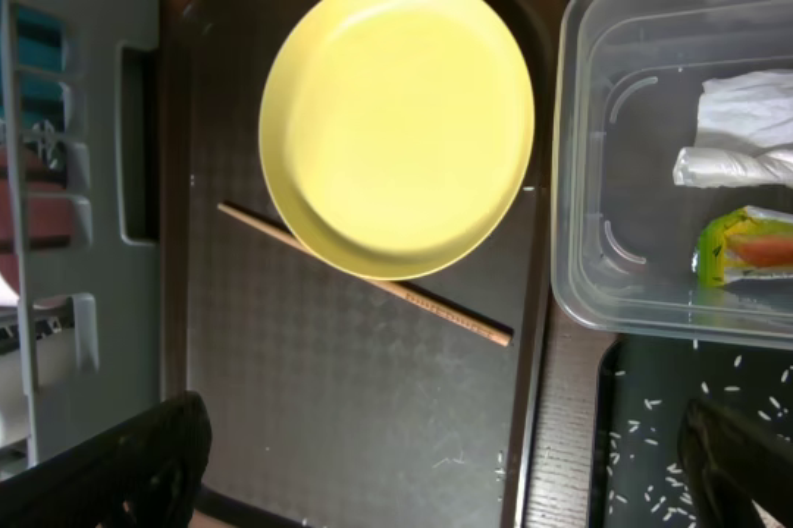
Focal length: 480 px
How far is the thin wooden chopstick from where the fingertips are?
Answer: About 21.9 centimetres from the thin wooden chopstick.
